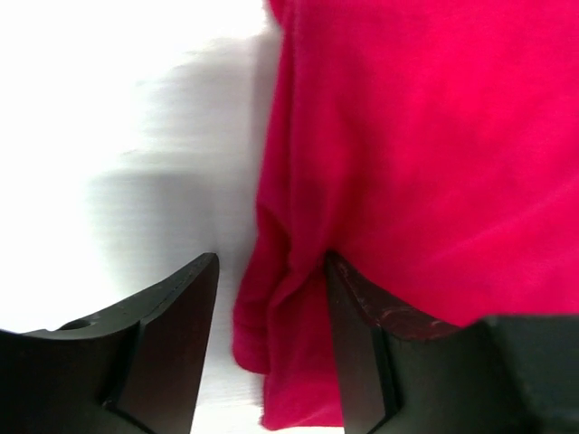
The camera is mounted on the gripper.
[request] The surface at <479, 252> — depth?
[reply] 14.4 cm or so.
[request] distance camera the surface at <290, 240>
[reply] Somewhere near 13.8 cm.
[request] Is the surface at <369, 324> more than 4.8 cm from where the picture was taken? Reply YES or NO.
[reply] YES
